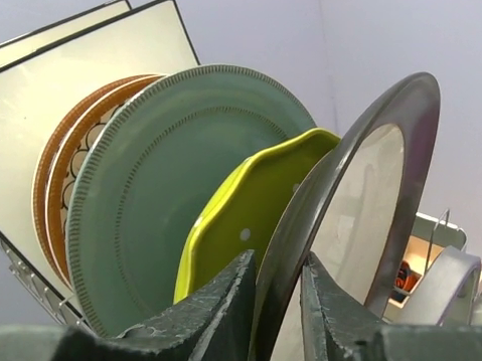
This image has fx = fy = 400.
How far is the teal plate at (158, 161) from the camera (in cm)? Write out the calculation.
Physical span ~ 17.7 cm
Edge pixels: (76, 293), (253, 72)
Apparent span = sqrt((253 - 76)**2 + (293 - 72)**2) = 283 px
Distance = focal length * physical span / apparent span = 400 * 17.7 / 283 = 25.0 cm
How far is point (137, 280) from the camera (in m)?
0.243
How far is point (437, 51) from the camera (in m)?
0.584
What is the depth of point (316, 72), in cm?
77.2
